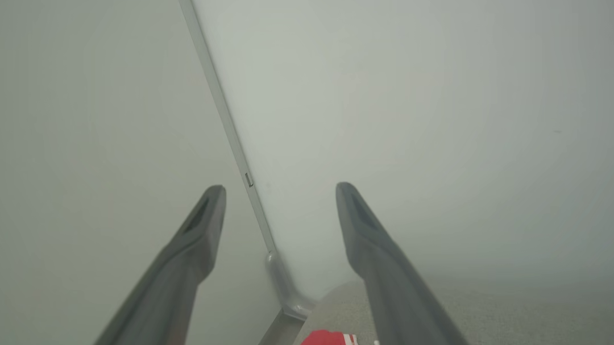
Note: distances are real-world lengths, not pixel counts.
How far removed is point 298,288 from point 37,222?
0.62 meters

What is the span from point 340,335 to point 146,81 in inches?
19.65

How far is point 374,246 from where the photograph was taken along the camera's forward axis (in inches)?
2.98

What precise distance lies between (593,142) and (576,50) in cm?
12.7

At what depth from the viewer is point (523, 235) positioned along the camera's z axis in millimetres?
463

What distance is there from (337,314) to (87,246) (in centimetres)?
37.7

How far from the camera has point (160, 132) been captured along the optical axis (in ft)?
1.61

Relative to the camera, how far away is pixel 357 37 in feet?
1.51

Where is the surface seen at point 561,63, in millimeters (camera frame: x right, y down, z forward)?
(331, -142, 359)

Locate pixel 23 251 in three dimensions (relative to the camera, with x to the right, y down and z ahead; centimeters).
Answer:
(-36.0, 10.1, 32.1)

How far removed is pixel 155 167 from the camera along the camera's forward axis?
1.574 ft

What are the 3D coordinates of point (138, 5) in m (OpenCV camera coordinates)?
(-0.296, -0.294, 0.464)

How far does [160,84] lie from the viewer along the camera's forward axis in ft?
1.62

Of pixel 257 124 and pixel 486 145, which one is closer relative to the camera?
pixel 486 145

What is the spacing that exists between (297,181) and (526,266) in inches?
17.87

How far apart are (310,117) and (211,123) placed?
214mm

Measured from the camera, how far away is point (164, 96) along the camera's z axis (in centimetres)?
50.0

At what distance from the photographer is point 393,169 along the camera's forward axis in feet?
1.71

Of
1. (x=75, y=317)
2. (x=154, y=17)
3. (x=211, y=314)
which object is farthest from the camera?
(x=211, y=314)

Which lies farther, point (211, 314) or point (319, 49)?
point (211, 314)

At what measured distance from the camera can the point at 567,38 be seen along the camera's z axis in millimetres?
347

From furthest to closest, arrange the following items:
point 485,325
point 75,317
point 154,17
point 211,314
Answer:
point 211,314 > point 154,17 > point 75,317 > point 485,325

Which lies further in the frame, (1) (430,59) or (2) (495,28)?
(1) (430,59)
